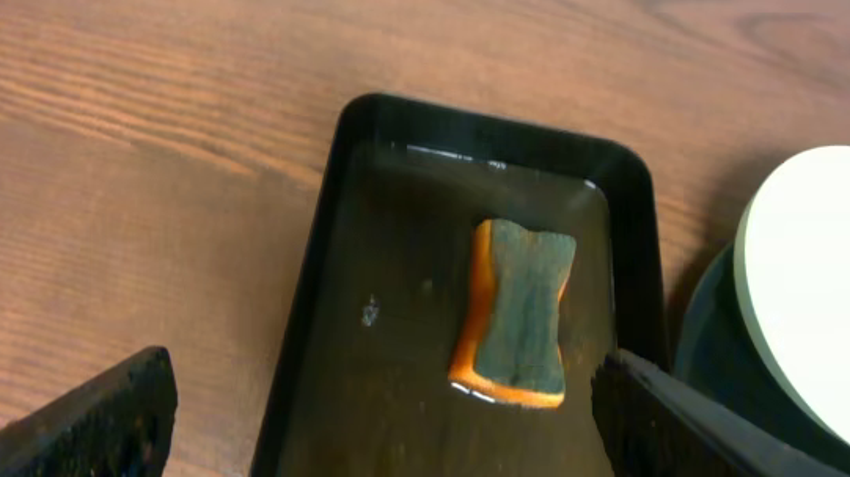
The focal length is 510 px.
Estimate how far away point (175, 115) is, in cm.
32.5
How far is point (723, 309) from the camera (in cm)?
30.4
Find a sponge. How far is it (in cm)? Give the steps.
Position in the image: (516, 311)
Edge pixels: (503, 402), (533, 232)
Apparent size = sqrt((533 - 503)^2 + (402 - 232)^2) = 173 px
Physical size ≈ 9.1 cm
Distance from the camera = focal length * physical size / apparent size = 510 * 9.1 / 173 = 26.8 cm
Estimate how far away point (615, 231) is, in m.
0.317
